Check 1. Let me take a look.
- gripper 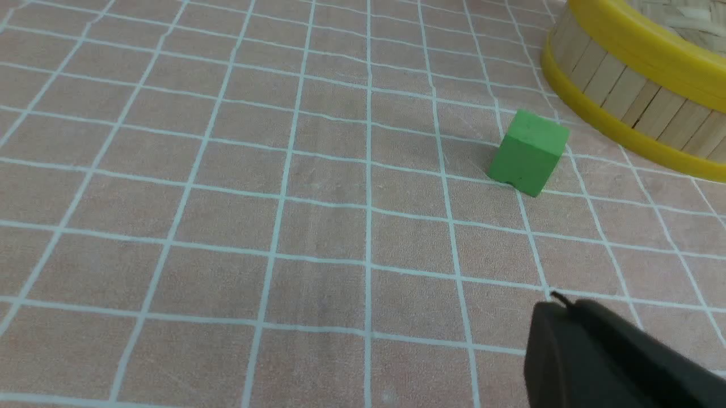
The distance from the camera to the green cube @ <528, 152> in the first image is 30.6 cm.
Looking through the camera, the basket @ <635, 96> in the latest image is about 36.5 cm away.
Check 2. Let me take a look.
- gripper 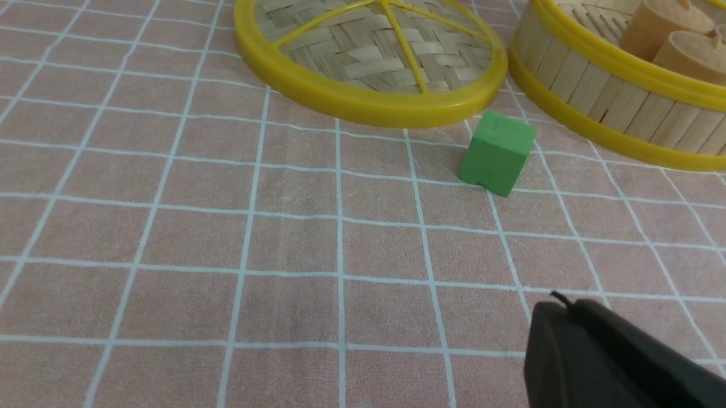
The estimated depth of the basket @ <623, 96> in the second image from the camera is 36.1 cm.
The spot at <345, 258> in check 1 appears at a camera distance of 25.8 cm.
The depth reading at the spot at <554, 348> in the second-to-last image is 9.5 cm.
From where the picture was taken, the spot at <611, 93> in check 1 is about 37.8 cm away.
